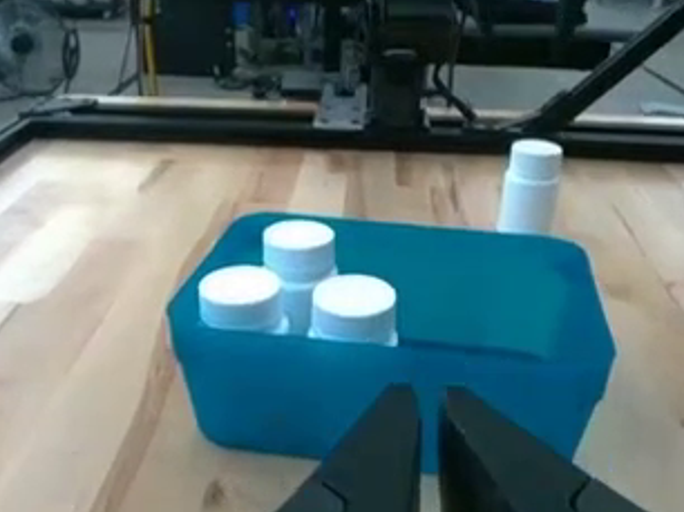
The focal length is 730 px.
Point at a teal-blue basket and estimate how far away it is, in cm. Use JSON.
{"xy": [504, 329], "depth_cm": 42.3}
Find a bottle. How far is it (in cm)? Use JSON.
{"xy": [533, 164], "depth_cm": 51.3}
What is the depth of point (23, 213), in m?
0.590
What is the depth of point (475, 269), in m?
0.406
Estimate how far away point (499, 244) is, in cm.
39.6
